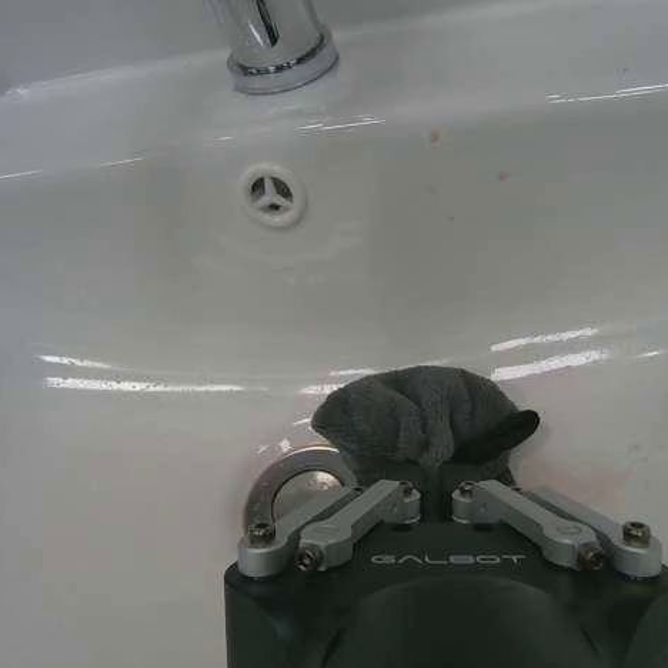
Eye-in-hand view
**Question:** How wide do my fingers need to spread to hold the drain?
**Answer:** Roughly 26mm.

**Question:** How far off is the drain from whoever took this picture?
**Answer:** Roughly 230mm.

